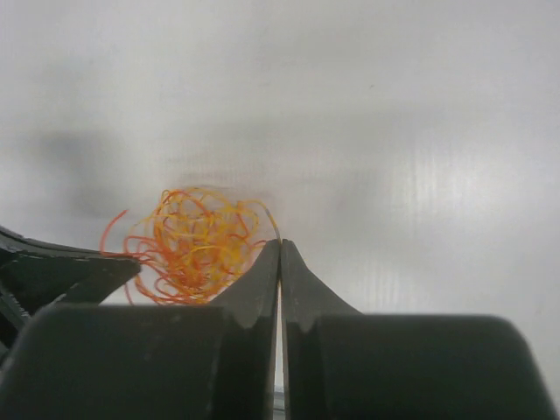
> Estimate the camera's range to the spot at pixel [500, 171].
248 millimeters.
> Now find how far the spot at pixel [500, 171] is from the spot at pixel [185, 192].
254 millimeters.
> Find the depth of the spot at pixel [447, 199].
258 millimeters.
> For the spot at pixel [243, 389] and the spot at pixel [281, 234], which is farther from the camera?
The spot at pixel [281, 234].
> Camera distance of the spot at pixel [478, 304]?
261 millimeters.
